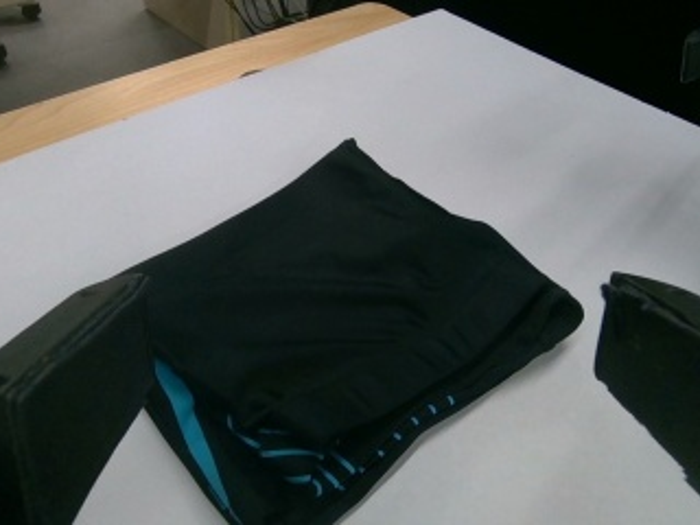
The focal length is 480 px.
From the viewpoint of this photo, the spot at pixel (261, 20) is 179.0 cm away.
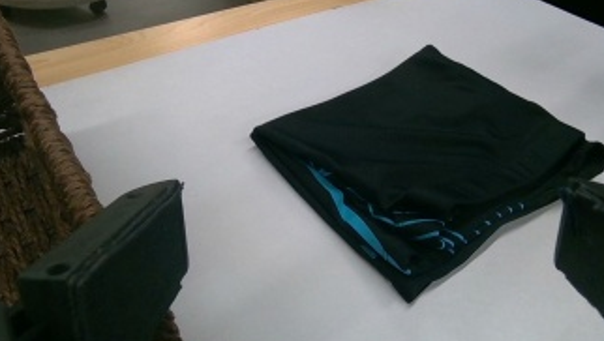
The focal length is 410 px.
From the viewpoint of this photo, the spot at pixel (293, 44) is 41.3 cm away.
